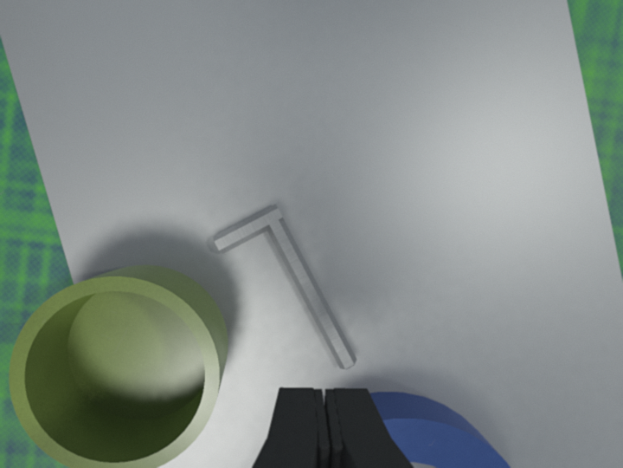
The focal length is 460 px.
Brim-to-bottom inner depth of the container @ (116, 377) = 2.9 cm
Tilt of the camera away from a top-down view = 6 degrees
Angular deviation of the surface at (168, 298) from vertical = 90 degrees
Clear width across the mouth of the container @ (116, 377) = 5.6 cm
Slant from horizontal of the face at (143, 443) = 90 degrees
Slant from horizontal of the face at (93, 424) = 89 degrees
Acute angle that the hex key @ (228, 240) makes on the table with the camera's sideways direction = 63 degrees
